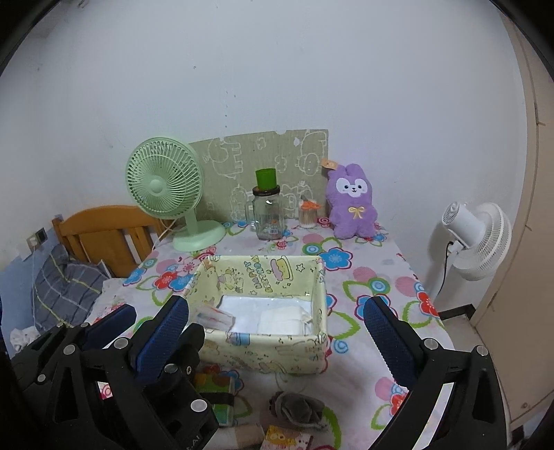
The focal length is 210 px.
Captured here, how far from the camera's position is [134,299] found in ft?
1.320

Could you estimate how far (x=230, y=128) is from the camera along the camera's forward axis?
582 millimetres

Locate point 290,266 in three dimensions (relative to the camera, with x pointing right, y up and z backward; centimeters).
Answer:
(2.4, -4.7, -33.9)

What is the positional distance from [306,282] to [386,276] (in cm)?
19.6

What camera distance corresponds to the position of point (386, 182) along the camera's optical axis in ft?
2.039

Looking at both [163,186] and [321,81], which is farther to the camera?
[321,81]

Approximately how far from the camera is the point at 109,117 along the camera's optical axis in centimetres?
54.1

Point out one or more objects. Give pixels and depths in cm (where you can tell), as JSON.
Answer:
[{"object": "patterned packet", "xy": [287, 441]}, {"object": "white fan", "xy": [474, 238]}, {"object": "purple plush rabbit", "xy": [351, 202], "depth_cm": 53.9}, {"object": "pale yellow fabric bin", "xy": [267, 353], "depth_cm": 22.5}, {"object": "green tissue pack", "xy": [222, 398], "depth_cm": 20.4}, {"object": "small packet", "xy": [213, 317], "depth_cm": 27.5}]

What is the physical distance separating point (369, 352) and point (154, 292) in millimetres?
448

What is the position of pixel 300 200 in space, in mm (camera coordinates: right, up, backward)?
(74, 110, -636)

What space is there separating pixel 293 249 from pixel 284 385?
34.7cm

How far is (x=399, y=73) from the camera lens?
1.426 feet

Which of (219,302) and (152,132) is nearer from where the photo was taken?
(219,302)

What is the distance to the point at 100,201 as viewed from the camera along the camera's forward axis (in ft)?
2.347

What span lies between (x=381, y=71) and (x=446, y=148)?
13.97 inches

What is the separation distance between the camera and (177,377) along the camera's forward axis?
8.1 centimetres

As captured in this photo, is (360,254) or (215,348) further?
(360,254)

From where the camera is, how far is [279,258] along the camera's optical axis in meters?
0.338
